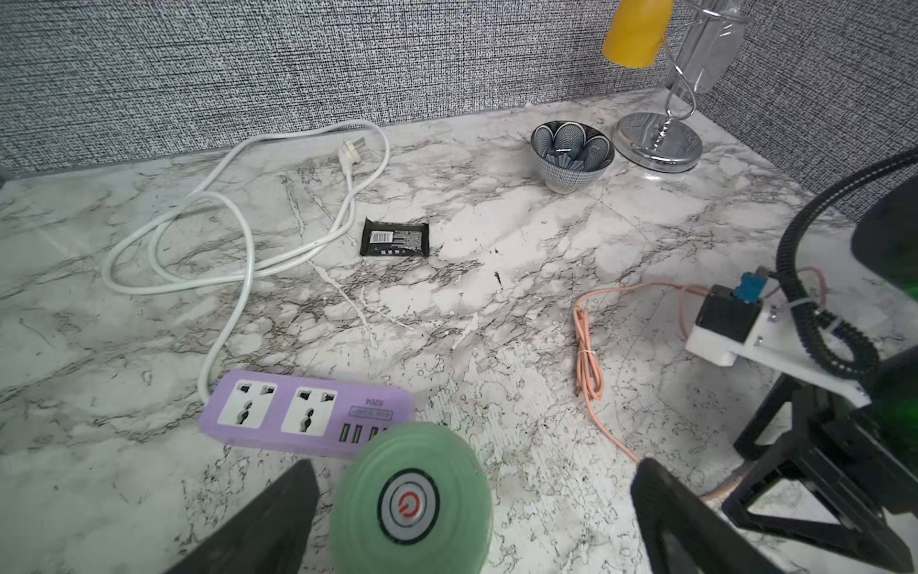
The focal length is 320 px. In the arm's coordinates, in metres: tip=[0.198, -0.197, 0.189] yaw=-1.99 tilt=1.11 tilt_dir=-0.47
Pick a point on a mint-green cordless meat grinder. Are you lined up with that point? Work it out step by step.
Mint-green cordless meat grinder: at (411, 502)
Spot straight below the gripper: (457, 499)
Error right in the picture ≈ -0.022 m
Error up in the picture ≈ -0.001 m
Picture right, in the arm's axes = (cos(yaw), sin(yaw)) = (cos(-1.99), sin(-1.99)) = (-0.407, -0.913)
Picture up, in the arm's axes = (-sin(yaw), cos(yaw)) = (0.913, -0.407)
Move = error right · picture right + error up · picture up = -0.022 · (-0.407, -0.913) + (-0.001) · (0.913, -0.407) = (0.008, 0.020) m
Goal = tip + move = (0.198, -0.197) + (0.008, 0.020) = (0.206, -0.177) m
Distance to move = √(0.008² + 0.020²) = 0.022 m
Lined up (within 0.02 m)? 0.022 ≥ 0.02, so no
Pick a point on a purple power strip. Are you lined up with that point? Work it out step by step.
Purple power strip: at (298, 411)
Spot straight below the gripper: (457, 499)
Error right in the picture ≈ -0.119 m
Error up in the picture ≈ 0.062 m
Picture right, in the arm's axes = (cos(yaw), sin(yaw)) = (cos(-1.99), sin(-1.99)) = (-0.407, -0.913)
Picture up, in the arm's axes = (-sin(yaw), cos(yaw)) = (0.913, -0.407)
Move = error right · picture right + error up · picture up = -0.119 · (-0.407, -0.913) + 0.062 · (0.913, -0.407) = (0.105, 0.083) m
Goal = tip + move = (0.198, -0.197) + (0.105, 0.083) = (0.303, -0.114) m
Distance to move = √(0.105² + 0.083²) = 0.134 m
Lined up (within 0.02 m)? 0.134 ≥ 0.02, so no
